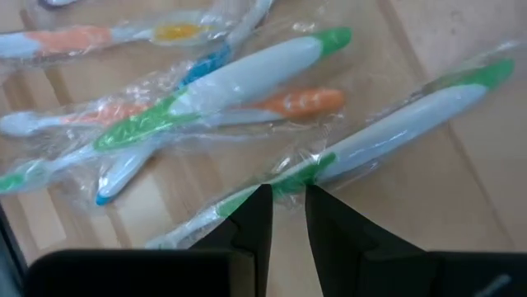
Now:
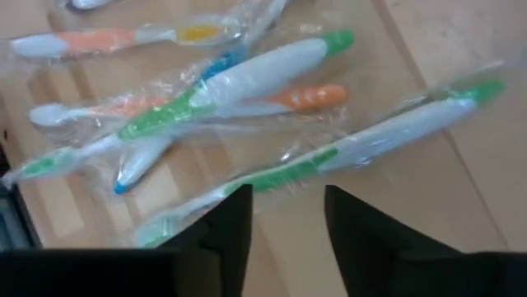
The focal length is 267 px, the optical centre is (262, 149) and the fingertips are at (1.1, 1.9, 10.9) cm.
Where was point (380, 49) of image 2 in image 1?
[382, 47]
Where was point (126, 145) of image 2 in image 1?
[104, 156]
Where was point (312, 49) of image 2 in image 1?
[304, 50]
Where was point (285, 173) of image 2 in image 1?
[279, 186]
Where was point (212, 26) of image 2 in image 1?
[193, 25]
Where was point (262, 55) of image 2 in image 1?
[248, 57]
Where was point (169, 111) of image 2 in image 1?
[147, 121]
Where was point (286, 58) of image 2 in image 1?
[275, 59]
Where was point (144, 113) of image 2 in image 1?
[120, 122]
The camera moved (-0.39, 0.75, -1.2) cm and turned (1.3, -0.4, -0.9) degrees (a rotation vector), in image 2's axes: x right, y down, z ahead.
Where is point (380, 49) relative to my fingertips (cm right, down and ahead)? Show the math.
In image 1: (382, 47)
Lens distortion: small
Corrected for the turn = (382, 47) rotated by (-1.3, 0.4, 0.9) degrees = (385, 55)
Parallax in y = 55 − 49 = 6 px, too small to triangulate
Depth by eye ≈ 11.0 cm
Right of the camera = (x − centre x) × depth ÷ focal length = (380 − 262) × 11.0 ÷ 267 = 4.9 cm
Down from the camera = (y − centre y) × depth ÷ focal length = (49 − 149) × 11.0 ÷ 267 = -4.1 cm
Offset = (right, down, depth) − fingertips = (4.9, -4.1, 11.0) − (1.1, 1.9, 10.9) = (3.8, -6.0, 0.1) cm
Between the fingers? no
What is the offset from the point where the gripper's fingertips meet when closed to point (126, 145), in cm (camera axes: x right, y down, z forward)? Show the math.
In image 1: (104, 156)
Lens distortion: small
Corrected for the turn = (104, 156) rotated by (-1.3, 0.4, 0.9) degrees = (106, 160)
Parallax in x = 106 − 126 = -20 px
Pixels from centre = 106 − 262 = -156 px
Depth = (focal length × move right − pixels from centre × move ahead) ÷ parallax = (267 × (-0.39) − (-156) × (-1.2)) ÷ (-20) = (-104.13 − 187.2) ÷ (-20) = -291.33 ÷ (-20) = 14.6 cm
Right of the camera = (x − centre x) × depth ÷ focal length = (126 − 262) × 14.6 ÷ 267 = -7.4 cm
Down from the camera = (y − centre y) × depth ÷ focal length = (145 − 149) × 14.6 ÷ 267 = -0.2 cm
Offset = (right, down, depth) − fingertips = (-7.4, -0.2, 14.6) − (1.1, 1.9, 10.9) = (-8.5, -2.1, 3.7) cm
Between the fingers? no
